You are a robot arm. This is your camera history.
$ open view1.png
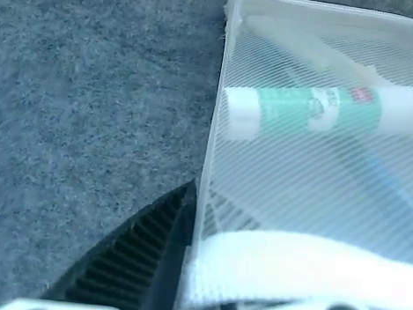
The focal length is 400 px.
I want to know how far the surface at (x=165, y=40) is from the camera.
9.9 inches
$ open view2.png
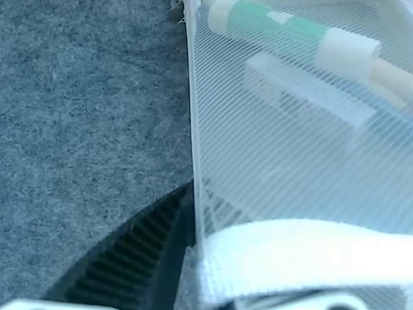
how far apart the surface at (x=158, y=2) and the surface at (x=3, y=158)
5.3 inches
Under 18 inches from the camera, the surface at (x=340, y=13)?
yes
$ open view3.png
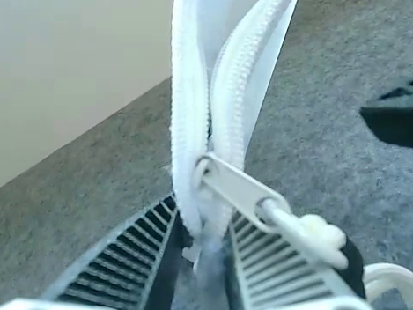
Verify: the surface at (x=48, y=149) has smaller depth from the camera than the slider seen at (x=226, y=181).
no
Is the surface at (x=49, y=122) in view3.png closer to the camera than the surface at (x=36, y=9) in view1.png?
no
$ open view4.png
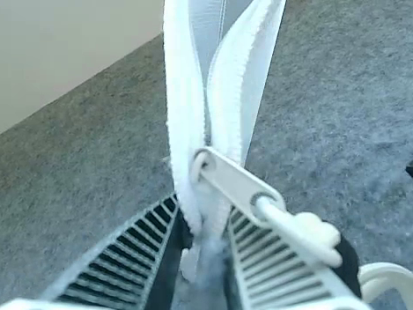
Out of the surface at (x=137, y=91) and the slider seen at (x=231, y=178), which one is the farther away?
the surface at (x=137, y=91)
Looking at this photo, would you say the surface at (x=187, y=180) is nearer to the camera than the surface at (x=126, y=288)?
no
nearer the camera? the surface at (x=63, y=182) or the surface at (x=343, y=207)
the surface at (x=343, y=207)
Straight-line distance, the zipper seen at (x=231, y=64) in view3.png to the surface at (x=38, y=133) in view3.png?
16.8 inches
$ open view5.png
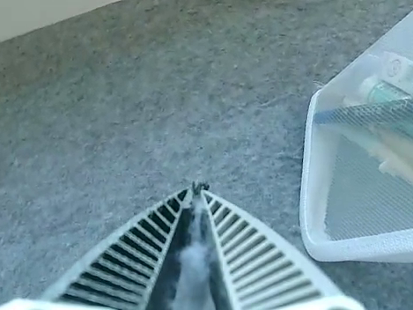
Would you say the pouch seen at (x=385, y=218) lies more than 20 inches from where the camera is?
no
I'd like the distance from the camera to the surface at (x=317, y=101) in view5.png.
12.1 inches
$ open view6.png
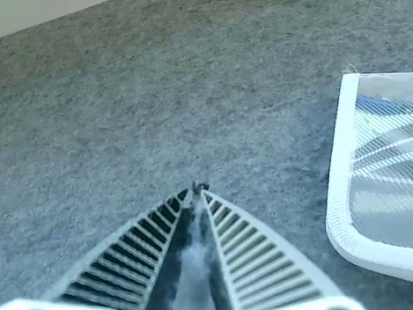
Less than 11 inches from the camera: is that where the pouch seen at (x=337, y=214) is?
yes
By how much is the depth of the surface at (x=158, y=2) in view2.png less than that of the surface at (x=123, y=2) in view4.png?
8.6 inches
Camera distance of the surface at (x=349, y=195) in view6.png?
8.8 inches
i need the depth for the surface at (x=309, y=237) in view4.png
3.7 inches
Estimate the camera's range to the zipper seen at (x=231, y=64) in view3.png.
4.6 inches
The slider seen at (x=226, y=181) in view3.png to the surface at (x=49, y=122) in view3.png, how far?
16.7 inches
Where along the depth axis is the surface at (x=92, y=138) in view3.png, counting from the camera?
18.3 inches
